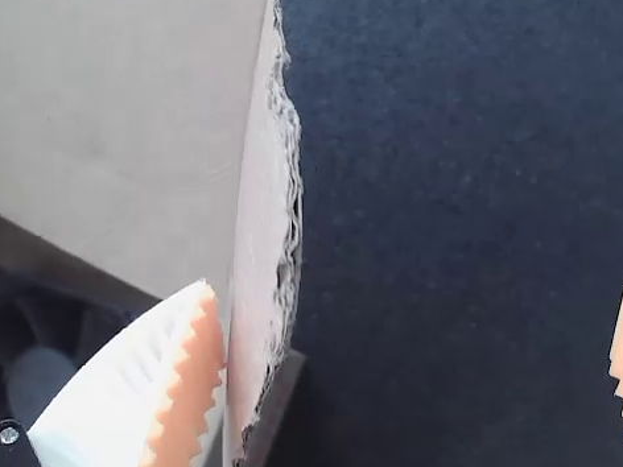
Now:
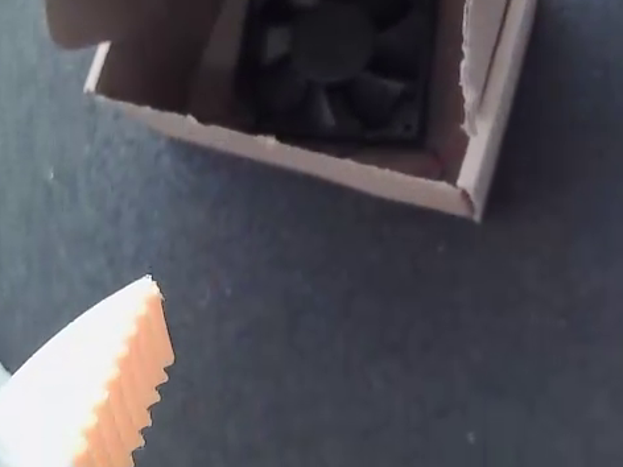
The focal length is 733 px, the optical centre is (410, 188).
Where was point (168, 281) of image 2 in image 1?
out of view
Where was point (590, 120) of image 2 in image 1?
[367, 431]
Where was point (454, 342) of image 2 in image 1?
out of view
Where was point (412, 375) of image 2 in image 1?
out of view
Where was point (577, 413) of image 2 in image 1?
out of view
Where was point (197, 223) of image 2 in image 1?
out of view
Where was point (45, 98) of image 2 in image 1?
out of view
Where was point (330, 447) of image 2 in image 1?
out of view
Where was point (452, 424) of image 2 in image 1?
out of view
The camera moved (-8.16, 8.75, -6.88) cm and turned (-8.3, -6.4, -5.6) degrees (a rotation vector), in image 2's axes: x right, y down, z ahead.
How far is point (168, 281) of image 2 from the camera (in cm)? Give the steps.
Same point in image 1: out of view, so can't triangulate
Depth by eye: about 36.0 cm
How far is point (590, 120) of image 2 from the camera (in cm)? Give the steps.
Same point in image 1: (367, 431)
Lens distortion: too large to triangulate
Depth by eye: about 34.8 cm
